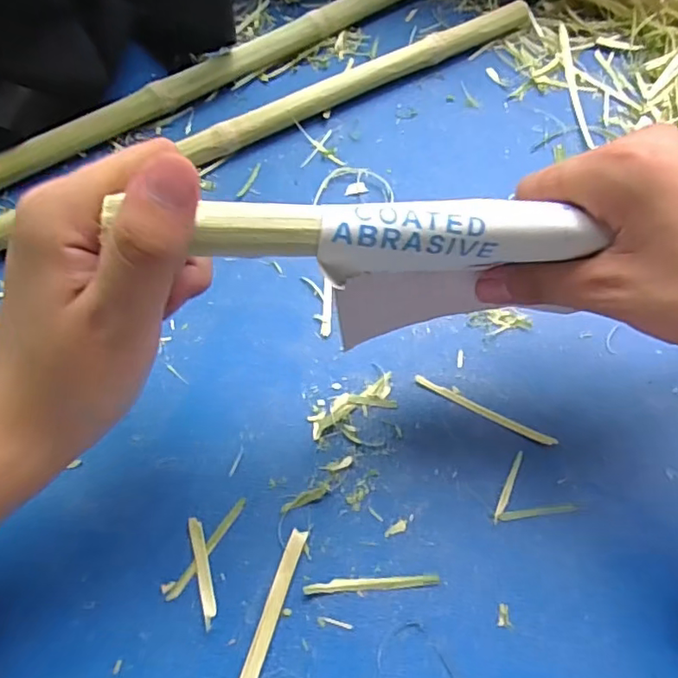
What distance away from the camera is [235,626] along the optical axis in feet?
0.845

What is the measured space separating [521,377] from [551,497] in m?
0.069

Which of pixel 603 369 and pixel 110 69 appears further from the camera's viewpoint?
pixel 110 69

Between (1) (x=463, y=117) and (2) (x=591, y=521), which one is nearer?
(2) (x=591, y=521)

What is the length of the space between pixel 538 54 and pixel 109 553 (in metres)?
0.477

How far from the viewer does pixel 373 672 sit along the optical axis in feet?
0.817

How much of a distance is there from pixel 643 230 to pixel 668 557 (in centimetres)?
16.4

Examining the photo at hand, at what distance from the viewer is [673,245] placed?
206 millimetres

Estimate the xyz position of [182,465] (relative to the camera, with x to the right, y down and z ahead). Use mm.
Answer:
(-82, 66, 296)

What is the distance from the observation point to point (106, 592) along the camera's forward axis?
26.4 centimetres

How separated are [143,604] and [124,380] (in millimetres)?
121

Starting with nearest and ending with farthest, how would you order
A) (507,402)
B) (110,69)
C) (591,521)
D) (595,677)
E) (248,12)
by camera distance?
1. (595,677)
2. (591,521)
3. (507,402)
4. (110,69)
5. (248,12)

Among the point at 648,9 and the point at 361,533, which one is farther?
the point at 648,9

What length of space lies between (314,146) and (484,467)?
25.6 cm

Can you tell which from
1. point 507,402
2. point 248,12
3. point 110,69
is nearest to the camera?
point 507,402

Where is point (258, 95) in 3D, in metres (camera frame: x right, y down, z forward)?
(-0.064, -0.194, 0.450)

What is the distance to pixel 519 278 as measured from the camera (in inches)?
10.01

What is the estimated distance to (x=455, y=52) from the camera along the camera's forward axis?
0.460 metres

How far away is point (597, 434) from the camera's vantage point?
30.5cm

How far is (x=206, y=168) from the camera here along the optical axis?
15.78 inches

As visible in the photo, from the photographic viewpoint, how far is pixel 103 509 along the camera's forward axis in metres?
0.281

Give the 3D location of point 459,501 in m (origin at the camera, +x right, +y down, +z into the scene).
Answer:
(0.061, 0.082, 0.287)

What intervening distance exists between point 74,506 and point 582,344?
291 mm
